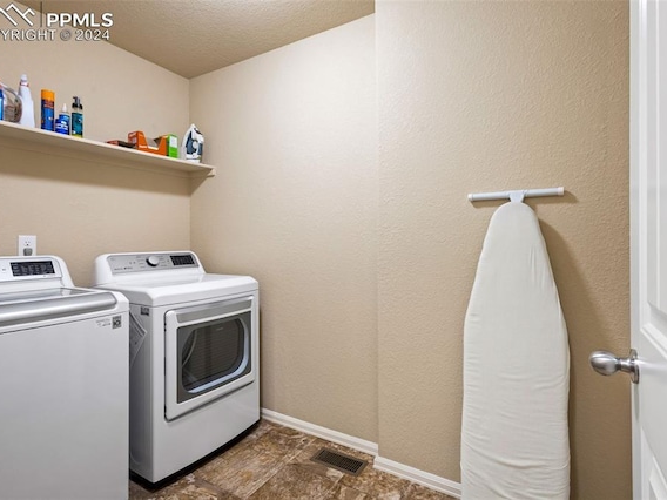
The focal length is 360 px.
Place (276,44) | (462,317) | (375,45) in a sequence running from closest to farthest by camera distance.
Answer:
(462,317) → (375,45) → (276,44)

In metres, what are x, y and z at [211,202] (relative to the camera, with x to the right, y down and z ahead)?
(-0.89, -0.35, 2.67)

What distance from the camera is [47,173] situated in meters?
2.02

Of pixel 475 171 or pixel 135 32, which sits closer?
pixel 475 171

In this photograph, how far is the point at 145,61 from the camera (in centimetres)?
251

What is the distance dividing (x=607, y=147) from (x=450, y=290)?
31.7 inches

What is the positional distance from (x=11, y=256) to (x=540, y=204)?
2483mm

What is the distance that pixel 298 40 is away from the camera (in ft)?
7.43

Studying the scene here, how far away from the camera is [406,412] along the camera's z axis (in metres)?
1.75

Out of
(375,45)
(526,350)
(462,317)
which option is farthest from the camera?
(375,45)

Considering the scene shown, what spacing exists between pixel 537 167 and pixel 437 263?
566 millimetres

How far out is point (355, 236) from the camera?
2.07 m

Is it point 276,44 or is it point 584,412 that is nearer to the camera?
point 584,412

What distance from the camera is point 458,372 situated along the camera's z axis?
5.28 feet

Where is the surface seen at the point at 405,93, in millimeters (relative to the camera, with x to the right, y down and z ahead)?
(350, -755, 1731)

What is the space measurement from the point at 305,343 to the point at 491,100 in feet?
5.45

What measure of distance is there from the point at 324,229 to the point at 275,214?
1.29ft

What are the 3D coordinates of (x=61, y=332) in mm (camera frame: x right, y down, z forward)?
(-1019, 310, 1381)

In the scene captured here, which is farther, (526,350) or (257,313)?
(257,313)

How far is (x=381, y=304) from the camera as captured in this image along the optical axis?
1.81m

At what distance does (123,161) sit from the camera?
2355 mm

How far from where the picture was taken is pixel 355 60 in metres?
2.07

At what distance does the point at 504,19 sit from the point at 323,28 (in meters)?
1.07
